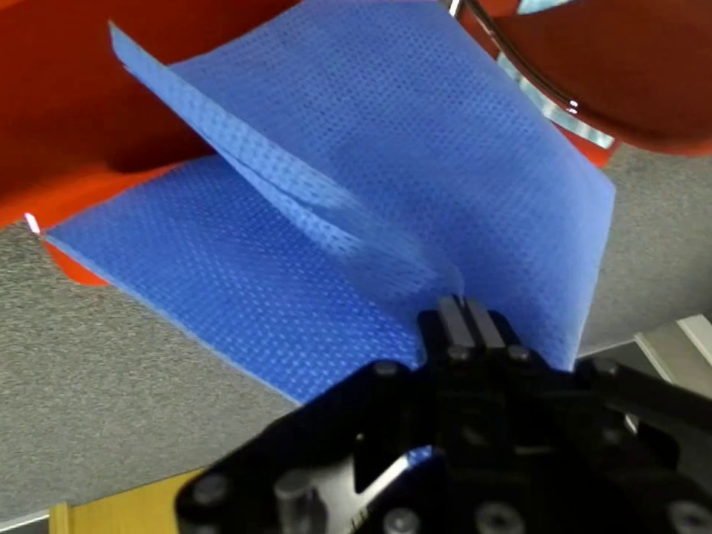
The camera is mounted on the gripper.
For this image, determine the depth of pixel (704, 382).
[a] 4.01 metres [b] 2.50 metres
Answer: a
Pixel (210, 421) closer than pixel (695, 249)?
[a] Yes [b] No
Answer: a
How far is pixel (694, 195) from pixel (7, 422)?
[a] 0.36 metres [b] 0.73 metres [c] 1.47 metres [d] 2.96 metres
Answer: d
